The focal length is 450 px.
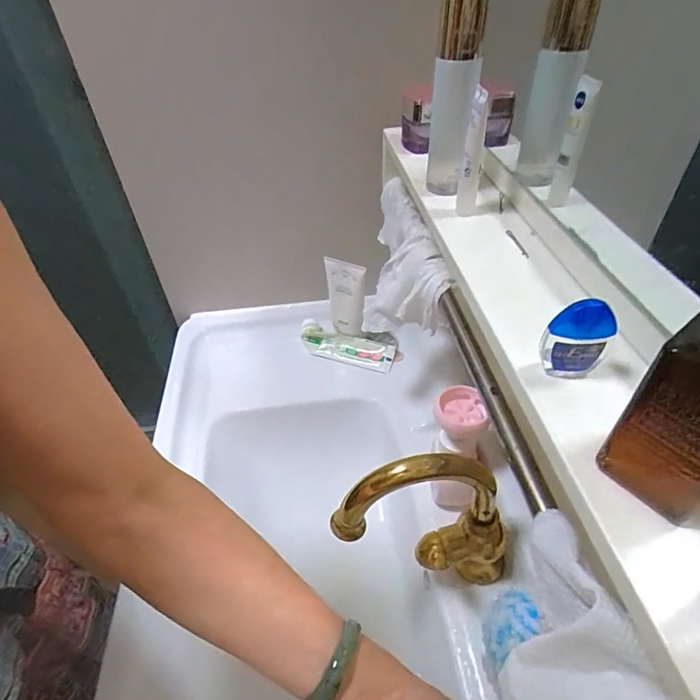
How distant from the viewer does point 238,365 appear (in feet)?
2.582

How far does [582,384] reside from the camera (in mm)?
274

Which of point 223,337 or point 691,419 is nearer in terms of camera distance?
point 691,419

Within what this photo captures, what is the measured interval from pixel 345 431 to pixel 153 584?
44.2 cm

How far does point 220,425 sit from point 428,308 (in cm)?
42.3

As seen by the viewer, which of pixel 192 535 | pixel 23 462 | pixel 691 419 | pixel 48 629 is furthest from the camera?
pixel 48 629

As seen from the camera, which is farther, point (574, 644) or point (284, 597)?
point (284, 597)

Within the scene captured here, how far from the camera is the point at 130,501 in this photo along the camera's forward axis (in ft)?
0.988

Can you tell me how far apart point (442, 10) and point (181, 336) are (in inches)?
24.64

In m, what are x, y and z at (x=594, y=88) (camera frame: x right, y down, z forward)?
(0.205, -0.219, 0.374)

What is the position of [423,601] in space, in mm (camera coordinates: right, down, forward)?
(89, 306, 543)

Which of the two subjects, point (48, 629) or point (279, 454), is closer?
point (48, 629)

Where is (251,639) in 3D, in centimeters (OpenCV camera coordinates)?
(-6.9, 20.2, 31.2)

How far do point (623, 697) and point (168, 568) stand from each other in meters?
0.277

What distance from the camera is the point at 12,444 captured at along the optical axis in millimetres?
253

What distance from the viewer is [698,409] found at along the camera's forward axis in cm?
17.3

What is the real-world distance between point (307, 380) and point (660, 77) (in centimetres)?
60.4

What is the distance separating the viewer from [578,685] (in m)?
0.237

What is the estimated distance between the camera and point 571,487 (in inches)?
9.15

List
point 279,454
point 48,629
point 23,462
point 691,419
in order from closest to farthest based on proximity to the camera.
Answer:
point 691,419 → point 23,462 → point 48,629 → point 279,454

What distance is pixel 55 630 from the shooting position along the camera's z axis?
48.7cm

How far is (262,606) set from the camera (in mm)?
314

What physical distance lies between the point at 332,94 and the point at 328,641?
2.432 ft
